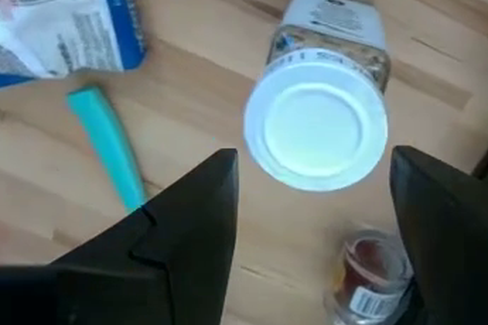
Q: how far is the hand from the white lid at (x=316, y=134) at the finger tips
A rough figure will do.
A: 3 centimeters
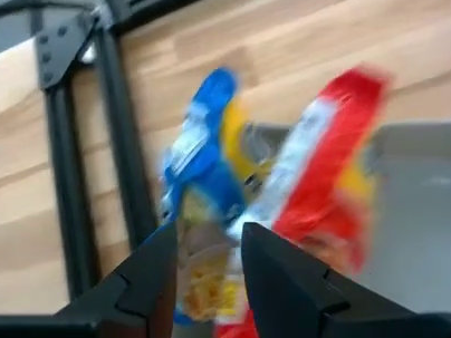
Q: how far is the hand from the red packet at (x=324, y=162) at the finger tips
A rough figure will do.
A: 6 centimeters
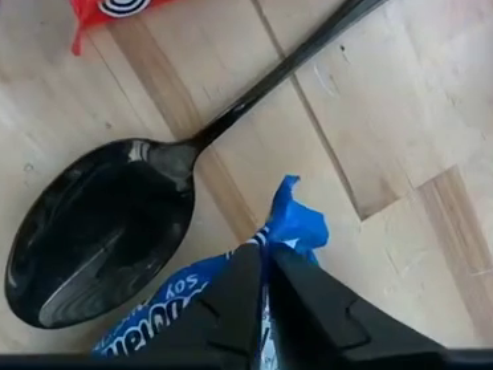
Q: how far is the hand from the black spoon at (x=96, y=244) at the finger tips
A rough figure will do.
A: 6 centimeters
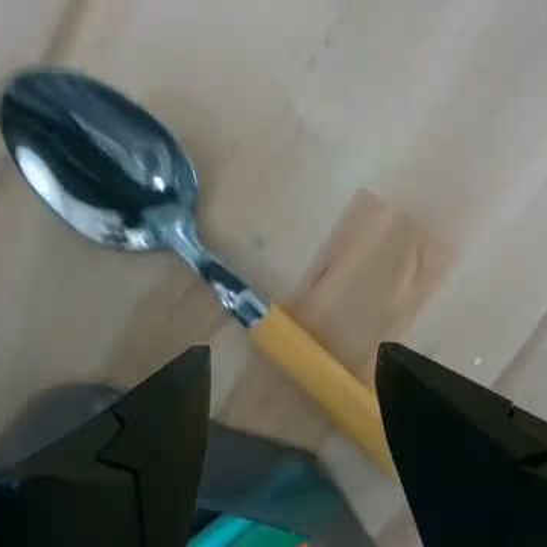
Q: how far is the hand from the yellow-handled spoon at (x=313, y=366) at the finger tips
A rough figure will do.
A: 6 centimeters
